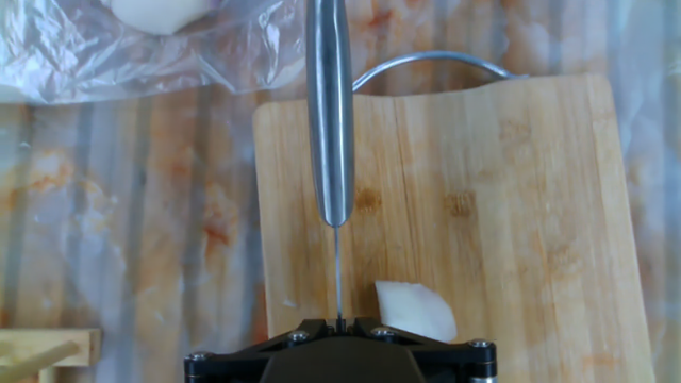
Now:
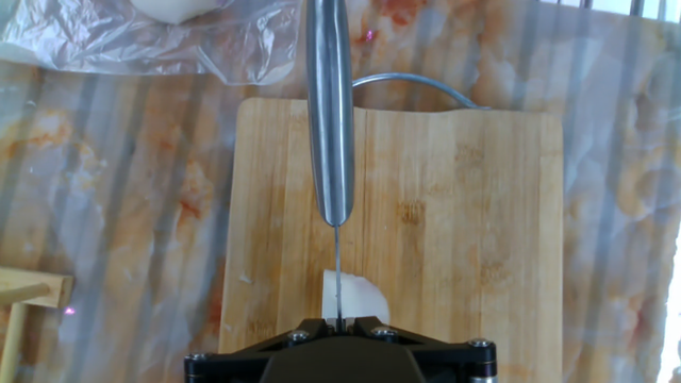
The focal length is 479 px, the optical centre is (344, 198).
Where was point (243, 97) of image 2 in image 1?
[255, 104]
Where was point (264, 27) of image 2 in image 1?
[267, 23]
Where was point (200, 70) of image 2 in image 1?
[205, 81]
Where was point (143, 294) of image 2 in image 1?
[179, 335]
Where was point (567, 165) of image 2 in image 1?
[620, 127]
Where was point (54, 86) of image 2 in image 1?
[47, 123]
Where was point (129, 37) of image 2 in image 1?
[121, 56]
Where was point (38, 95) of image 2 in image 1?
[31, 135]
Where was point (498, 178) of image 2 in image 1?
[550, 152]
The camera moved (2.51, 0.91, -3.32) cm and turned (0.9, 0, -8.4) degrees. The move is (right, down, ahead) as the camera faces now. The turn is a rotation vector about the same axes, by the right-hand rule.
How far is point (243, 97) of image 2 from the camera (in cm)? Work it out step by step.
Same point in image 1: (255, 104)
Lens distortion: small
Without the rotation = (255, 104) rotated by (-0.9, 0, 8.4) degrees = (269, 100)
Disparity in x = 269 - 243 = 26 px
Pixels from centre = 269 - 344 = -75 px
Depth = (focal length · move right - pixels from centre · move ahead) / disparity = (479 · 2.51 - (-75) · (-3.32)) / 26 = (1202.29 - 249) / 26 = 953.29 / 26 = 36.7 cm
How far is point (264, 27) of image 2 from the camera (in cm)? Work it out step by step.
Same point in image 1: (267, 23)
Lens distortion: small
Without the rotation = (267, 23) rotated by (-0.9, 0, 8.4) degrees = (293, 22)
Disparity in x = 293 - 264 = 29 px
Pixels from centre = 293 - 344 = -51 px
Depth = (focal length · move right - pixels from centre · move ahead) / disparity = (479 · 2.51 - (-51) · (-3.32)) / 29 = (1202.29 - 169.32) / 29 = 1032.97 / 29 = 35.6 cm
